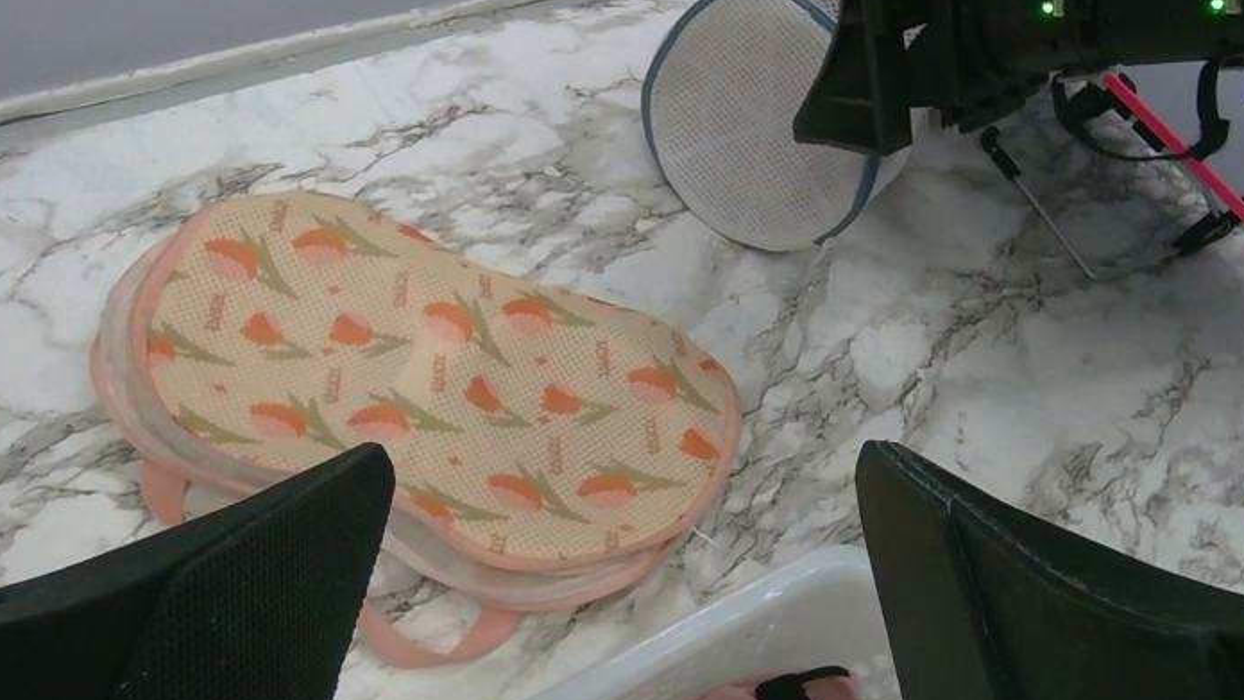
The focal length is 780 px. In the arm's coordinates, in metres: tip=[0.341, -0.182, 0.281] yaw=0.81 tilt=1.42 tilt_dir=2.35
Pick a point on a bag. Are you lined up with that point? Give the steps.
Bag: pixel (308, 335)
Going straight down, the gripper lands at: (525, 682)
Gap right in the picture ≈ -0.128 m
Gap up in the picture ≈ 0.164 m
Picture right, in the arm's axes = (cos(yaw), sin(yaw)) = (cos(0.81), sin(0.81)) = (0.689, 0.724)
Picture up, in the arm's axes = (-sin(yaw), cos(yaw)) = (-0.724, 0.689)
Move = gap right × picture right + gap up × picture up = -0.128 × (0.689, 0.724) + 0.164 × (-0.724, 0.689) = (-0.207, 0.020) m
New position = tip + move = (0.341, -0.182) + (-0.207, 0.020) = (0.134, -0.162) m
Length of the move = √((-0.207)² + 0.020²) = 0.208 m
Lined up (within 0.02 m)? 0.208 ≥ 0.02, so no
